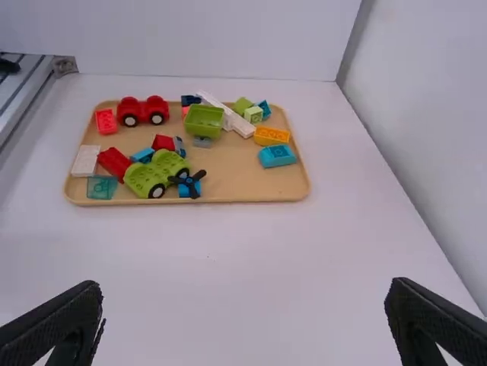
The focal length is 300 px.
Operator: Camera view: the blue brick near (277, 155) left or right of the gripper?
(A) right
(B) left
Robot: (A) right
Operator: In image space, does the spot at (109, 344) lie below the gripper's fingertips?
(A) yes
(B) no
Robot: (A) yes
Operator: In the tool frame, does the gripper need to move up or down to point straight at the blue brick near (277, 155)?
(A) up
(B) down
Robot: (B) down
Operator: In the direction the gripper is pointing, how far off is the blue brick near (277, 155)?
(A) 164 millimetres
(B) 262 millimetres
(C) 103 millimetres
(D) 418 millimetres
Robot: (D) 418 millimetres
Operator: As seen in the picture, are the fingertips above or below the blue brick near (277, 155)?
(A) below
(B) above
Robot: (A) below
